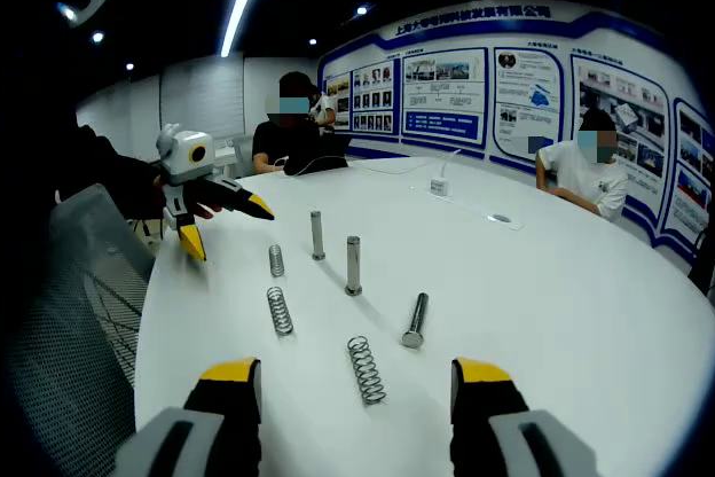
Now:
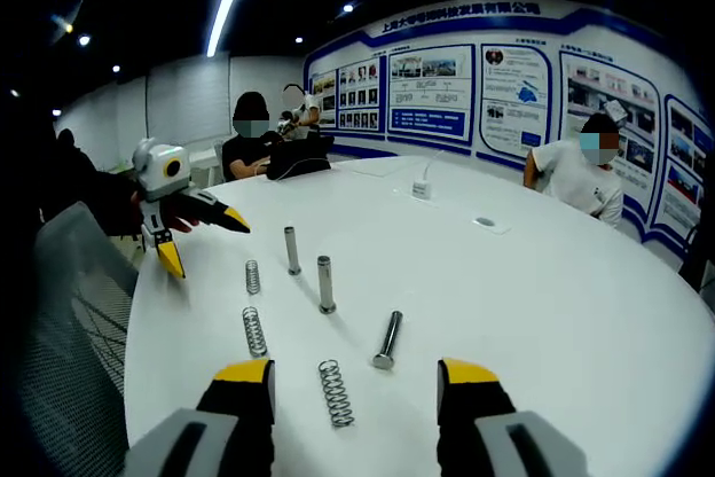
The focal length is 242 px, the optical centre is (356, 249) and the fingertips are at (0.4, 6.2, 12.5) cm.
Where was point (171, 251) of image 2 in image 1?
[193, 234]
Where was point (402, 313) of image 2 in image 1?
[428, 295]
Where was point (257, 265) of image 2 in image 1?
[280, 250]
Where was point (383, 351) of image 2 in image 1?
[412, 329]
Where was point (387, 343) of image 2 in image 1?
[415, 322]
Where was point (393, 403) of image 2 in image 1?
[420, 382]
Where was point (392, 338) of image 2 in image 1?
[420, 318]
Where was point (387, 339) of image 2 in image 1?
[415, 319]
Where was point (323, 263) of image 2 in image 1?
[353, 242]
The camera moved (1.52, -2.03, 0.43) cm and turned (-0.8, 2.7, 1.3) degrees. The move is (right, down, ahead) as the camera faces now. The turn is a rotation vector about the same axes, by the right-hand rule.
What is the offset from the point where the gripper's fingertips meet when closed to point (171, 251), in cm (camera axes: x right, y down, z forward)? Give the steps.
In image 1: (193, 234)
Lens distortion: too large to triangulate
Depth ≈ 21.0 cm
Right of the camera ≈ -20.5 cm
Down from the camera ≈ 0.3 cm
From the fingertips = (right, down, depth) − fingertips = (-20.5, 0.3, 21.0) − (0.4, 6.2, 12.5) = (-20.9, -5.9, 8.5) cm
Would closing now pinch that exact spot? no
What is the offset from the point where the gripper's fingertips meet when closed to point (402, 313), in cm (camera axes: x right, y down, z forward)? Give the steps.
In image 1: (428, 295)
Lens distortion: small
With the camera's turn undone = (428, 295) rotated by (0.8, -2.7, -1.3) degrees = (417, 289)
Parallax in y = 289 − 313 = -24 px
Pixels from centre = 289 − 249 = 40 px
Depth = (focal length × move down − pixels from centre × move ahead) ÷ parallax = (242 × (-2.03) − 40 × 0.43) ÷ (-24) = (-491.26 − 17.2) ÷ (-24) = -508.46 ÷ (-24) = 21.2 cm
Right of the camera ≈ 4.1 cm
Down from the camera ≈ 5.9 cm
From the fingertips = (right, down, depth) − fingertips = (4.1, 5.9, 21.2) − (0.4, 6.2, 12.5) = (3.7, -0.3, 8.7) cm
Would closing now pinch that exact spot? no
